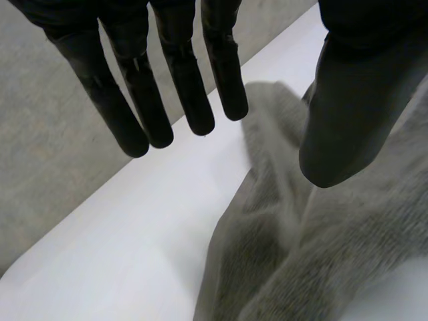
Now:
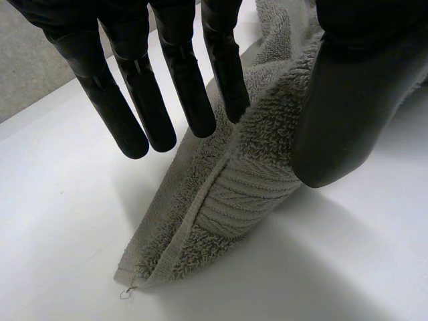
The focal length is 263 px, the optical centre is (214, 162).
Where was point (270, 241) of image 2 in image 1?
out of view
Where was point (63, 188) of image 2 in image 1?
out of view
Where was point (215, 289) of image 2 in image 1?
out of view
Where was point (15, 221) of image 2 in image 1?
out of view
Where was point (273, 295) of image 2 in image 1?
out of view
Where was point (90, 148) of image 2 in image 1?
[122, 285]
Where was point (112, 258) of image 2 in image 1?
out of view
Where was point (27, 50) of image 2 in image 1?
[60, 173]
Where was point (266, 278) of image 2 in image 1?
out of view
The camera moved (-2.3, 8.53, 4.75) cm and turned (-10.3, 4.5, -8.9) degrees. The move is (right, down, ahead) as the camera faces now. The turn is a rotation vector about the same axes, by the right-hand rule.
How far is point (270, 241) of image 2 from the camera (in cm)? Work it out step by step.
Match in image 1: out of view, so can't triangulate
Estimated depth: about 14.8 cm
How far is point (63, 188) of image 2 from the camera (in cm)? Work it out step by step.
Match in image 1: out of view, so can't triangulate
Estimated depth: about 23.9 cm
